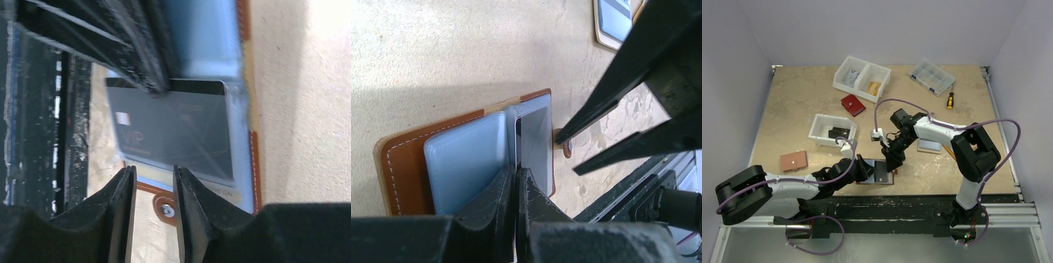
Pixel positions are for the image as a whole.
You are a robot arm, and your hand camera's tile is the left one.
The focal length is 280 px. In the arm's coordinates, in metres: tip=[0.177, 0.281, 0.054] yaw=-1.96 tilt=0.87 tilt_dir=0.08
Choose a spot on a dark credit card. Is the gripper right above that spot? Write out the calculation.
Dark credit card: at (176, 128)
Spot straight below the gripper: (169, 155)
Offset right in the image ≈ 0.008 m
Offset up in the image ≈ 0.017 m
Image right, in the arm's axes = (cos(yaw), sin(yaw)) = (cos(-1.96), sin(-1.96)) = (-0.379, -0.925)
Image up, in the arm's axes = (-sin(yaw), cos(yaw)) = (0.925, -0.379)
Move = offset right × image right + offset up × image up = 0.008 × (-0.379, -0.925) + 0.017 × (0.925, -0.379) = (0.013, -0.014) m
Target = tip + move = (0.177, 0.281) + (0.013, -0.014) = (0.190, 0.267) m
Distance to move = √(0.013² + (-0.014)²) = 0.019 m
Lined up (within 0.02 m)? 0.019 < 0.02, so yes
